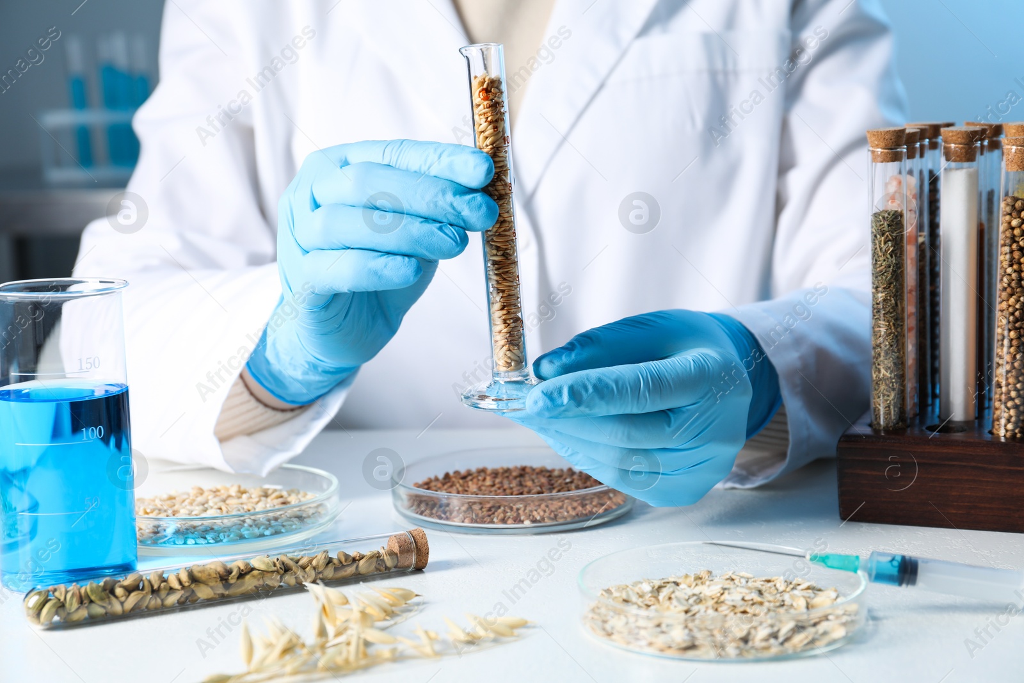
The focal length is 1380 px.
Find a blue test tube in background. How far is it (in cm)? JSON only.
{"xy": [118, 96], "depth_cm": 146.5}
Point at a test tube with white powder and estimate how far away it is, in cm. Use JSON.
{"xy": [960, 276], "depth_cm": 54.9}
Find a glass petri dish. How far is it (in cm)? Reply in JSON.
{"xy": [718, 626], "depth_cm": 43.5}
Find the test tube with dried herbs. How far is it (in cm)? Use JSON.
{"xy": [226, 580], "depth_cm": 48.1}
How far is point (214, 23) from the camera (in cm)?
75.9
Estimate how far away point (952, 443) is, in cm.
53.5
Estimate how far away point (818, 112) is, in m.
0.735
